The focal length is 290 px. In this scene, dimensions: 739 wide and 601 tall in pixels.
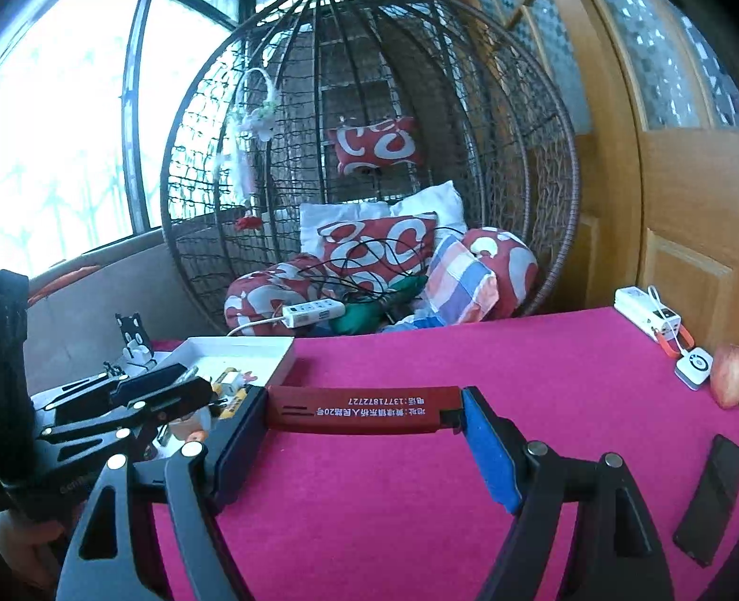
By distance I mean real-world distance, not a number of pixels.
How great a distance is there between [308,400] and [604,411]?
340 millimetres

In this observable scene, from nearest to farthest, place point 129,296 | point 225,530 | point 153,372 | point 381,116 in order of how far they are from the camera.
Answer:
1. point 153,372
2. point 225,530
3. point 129,296
4. point 381,116

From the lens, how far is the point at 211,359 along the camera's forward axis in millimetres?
501

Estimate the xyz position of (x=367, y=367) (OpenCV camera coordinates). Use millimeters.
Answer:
(-2, 100, 426)

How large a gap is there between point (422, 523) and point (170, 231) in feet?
2.424

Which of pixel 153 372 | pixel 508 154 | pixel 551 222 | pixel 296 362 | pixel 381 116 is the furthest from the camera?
pixel 381 116

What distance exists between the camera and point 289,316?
56.5cm

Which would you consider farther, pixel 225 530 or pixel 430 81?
pixel 430 81

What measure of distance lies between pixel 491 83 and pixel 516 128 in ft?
0.536

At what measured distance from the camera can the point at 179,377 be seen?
16.2 centimetres

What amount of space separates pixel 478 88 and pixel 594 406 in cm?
92.5

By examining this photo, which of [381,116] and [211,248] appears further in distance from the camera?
[381,116]

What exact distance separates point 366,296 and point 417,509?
0.687 meters

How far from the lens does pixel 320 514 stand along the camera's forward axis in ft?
0.694

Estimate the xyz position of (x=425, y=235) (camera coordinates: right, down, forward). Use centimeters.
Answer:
(17.4, -20.2, 88.0)

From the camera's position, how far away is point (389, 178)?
1040 millimetres

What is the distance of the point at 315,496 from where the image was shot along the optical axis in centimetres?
23.1

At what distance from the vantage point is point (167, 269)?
72.7cm

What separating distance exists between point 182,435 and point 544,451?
38.0 centimetres

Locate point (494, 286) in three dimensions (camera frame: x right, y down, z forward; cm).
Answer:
(21.0, -2.5, 45.9)

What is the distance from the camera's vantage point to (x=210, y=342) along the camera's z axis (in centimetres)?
50.2

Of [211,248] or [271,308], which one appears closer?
[271,308]

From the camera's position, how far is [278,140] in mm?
886
